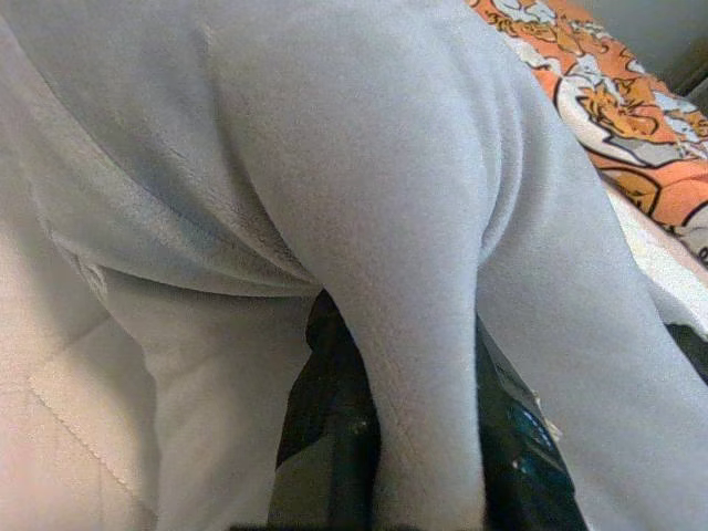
Q: When you look at this picture and think about how far things are from the camera, which would you say is nearer, point column 322, row 73 or point column 569, row 405?
A: Point column 322, row 73
Q: Where along the depth axis is point column 153, row 270, counting from the camera (centimetres)? Roughly is fine.
A: About 10cm
Q: From this vantage point, how far off is point column 313, row 236 (centimetres)? Roughly is fine.
A: About 7cm
